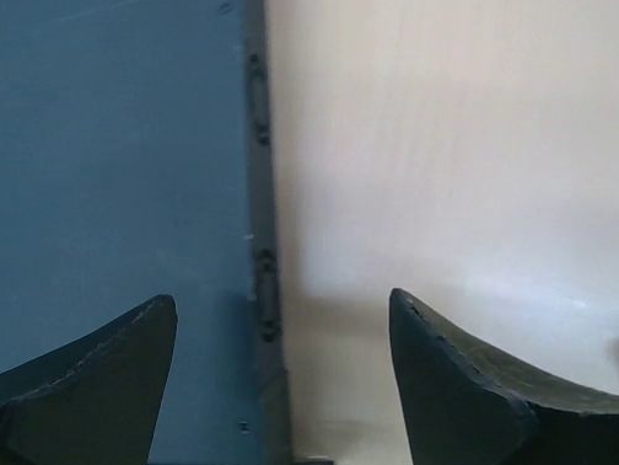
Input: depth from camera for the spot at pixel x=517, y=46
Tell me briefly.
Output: That's 0.210 m.
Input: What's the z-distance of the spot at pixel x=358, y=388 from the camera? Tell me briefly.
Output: It's 0.208 m away.
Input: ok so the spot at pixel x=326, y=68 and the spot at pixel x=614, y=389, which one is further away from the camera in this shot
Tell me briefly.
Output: The spot at pixel x=326, y=68, I'd say.
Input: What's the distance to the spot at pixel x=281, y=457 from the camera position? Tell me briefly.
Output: It's about 0.183 m away.
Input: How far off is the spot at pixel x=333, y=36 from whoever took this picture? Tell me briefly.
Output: 0.227 m, roughly.
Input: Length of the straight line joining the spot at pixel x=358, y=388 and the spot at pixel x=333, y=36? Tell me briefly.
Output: Somewhere around 0.159 m.
